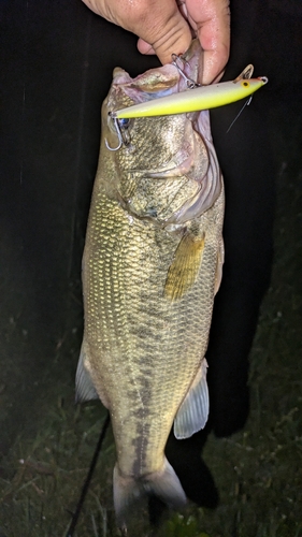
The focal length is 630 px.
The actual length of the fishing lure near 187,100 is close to 12.0 centimeters.
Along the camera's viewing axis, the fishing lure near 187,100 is 47.9 centimeters out.
